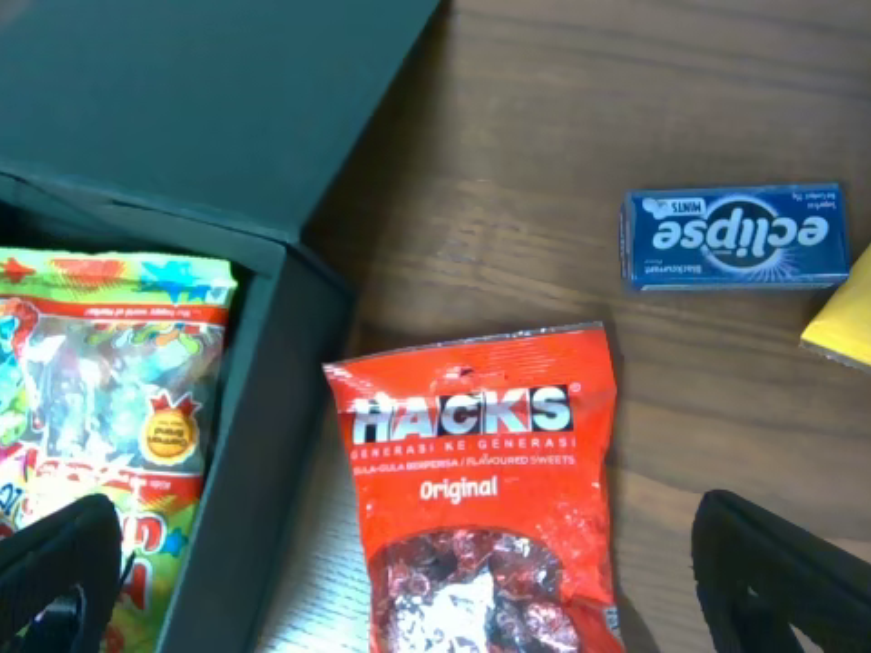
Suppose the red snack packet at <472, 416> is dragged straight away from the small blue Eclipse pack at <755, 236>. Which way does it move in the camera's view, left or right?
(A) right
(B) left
(B) left
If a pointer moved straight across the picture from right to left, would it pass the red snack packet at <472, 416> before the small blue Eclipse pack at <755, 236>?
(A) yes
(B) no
(B) no
